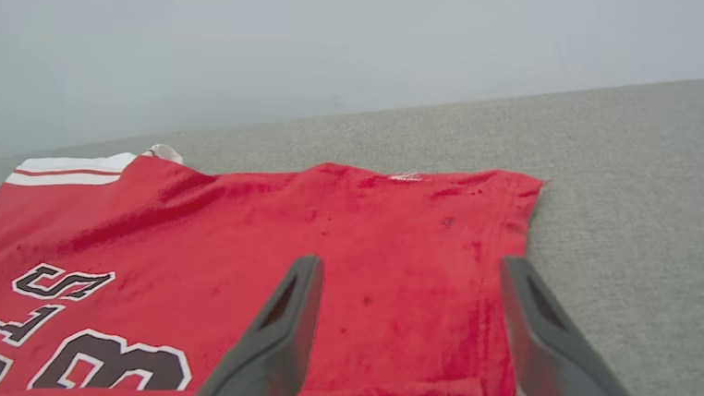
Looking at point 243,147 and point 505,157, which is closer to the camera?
point 505,157

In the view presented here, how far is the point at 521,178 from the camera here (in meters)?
0.26

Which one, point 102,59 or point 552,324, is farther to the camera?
point 102,59

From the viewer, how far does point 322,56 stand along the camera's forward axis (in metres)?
0.57

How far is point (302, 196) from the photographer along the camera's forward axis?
0.942ft

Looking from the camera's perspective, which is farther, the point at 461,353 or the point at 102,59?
the point at 102,59

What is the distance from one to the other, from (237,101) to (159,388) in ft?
1.54

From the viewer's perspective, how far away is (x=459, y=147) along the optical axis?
33.1 centimetres

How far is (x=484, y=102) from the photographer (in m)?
0.40

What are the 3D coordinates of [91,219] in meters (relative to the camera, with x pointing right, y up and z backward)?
(-0.165, -0.014, -0.310)

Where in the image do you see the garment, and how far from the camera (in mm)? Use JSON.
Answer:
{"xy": [391, 321], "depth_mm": 203}

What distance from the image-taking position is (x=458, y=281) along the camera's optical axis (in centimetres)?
20.5

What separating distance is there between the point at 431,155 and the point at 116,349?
0.22 meters

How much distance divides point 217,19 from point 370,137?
297mm

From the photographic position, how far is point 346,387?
185mm

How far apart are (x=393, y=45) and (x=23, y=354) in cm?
45.6

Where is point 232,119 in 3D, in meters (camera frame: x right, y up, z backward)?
(-0.156, 0.103, -0.639)

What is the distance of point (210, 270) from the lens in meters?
0.26
